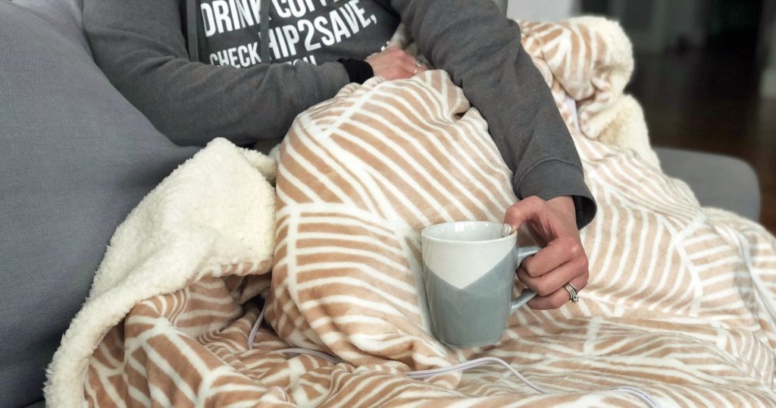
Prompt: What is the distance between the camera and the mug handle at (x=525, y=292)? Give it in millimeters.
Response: 953 mm

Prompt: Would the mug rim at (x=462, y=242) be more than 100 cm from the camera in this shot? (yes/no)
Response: no

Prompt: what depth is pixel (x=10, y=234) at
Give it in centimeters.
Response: 85.7 cm

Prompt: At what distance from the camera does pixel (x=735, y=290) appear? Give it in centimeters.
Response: 103.5 cm

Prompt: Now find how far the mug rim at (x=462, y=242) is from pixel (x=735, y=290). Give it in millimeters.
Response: 341 mm

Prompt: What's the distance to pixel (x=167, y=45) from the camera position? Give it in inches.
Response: 45.4 in

